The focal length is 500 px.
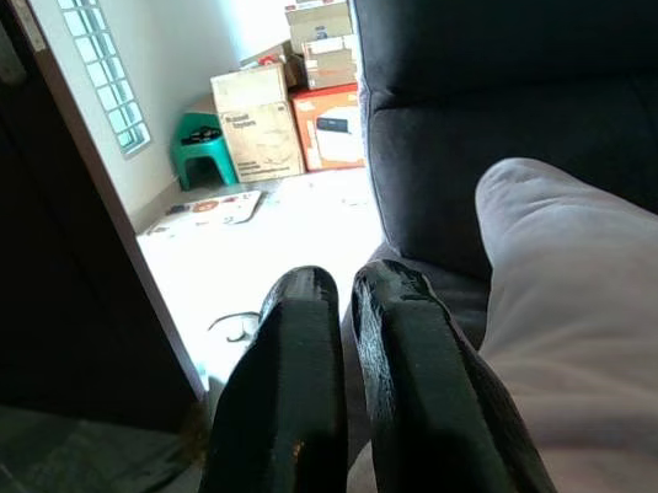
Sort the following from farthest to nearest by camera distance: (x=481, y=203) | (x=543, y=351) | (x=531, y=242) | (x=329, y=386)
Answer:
(x=481, y=203) > (x=531, y=242) > (x=543, y=351) > (x=329, y=386)

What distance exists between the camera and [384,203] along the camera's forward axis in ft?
1.914

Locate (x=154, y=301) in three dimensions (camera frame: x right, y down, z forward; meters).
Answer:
(-0.342, 0.108, 0.962)

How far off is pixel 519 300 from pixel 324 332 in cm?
21.0

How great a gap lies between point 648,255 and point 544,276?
52 millimetres

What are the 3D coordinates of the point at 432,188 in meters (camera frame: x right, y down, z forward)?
(0.109, -0.062, 0.534)

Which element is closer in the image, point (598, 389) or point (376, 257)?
point (598, 389)

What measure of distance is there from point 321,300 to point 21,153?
941 mm

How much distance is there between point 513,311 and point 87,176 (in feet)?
2.560

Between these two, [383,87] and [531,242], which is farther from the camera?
[383,87]

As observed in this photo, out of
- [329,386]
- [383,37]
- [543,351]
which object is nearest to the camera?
[329,386]

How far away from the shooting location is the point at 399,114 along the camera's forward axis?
0.552 meters

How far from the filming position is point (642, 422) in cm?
14.7

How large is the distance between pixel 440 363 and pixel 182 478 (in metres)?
1.157

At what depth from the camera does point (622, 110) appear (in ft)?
1.566

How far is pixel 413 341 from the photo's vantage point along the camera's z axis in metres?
0.068

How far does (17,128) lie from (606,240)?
884mm

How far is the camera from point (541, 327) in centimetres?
22.4

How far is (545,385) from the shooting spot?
17.5 cm

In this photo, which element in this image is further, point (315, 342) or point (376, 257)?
point (376, 257)

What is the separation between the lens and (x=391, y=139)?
21.97 inches

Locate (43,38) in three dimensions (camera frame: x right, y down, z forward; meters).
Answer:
(-0.452, -0.329, 0.770)

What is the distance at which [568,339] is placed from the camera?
0.206 metres
